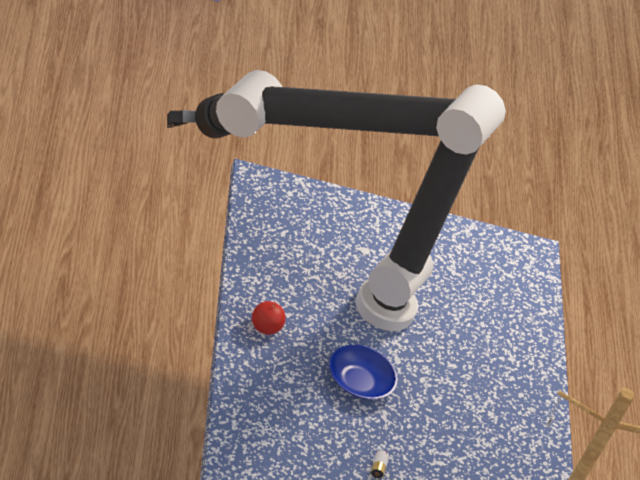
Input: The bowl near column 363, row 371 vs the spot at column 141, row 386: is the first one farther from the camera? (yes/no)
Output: no
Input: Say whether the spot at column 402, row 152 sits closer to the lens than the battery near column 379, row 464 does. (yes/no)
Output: no
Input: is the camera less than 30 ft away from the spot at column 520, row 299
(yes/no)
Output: yes
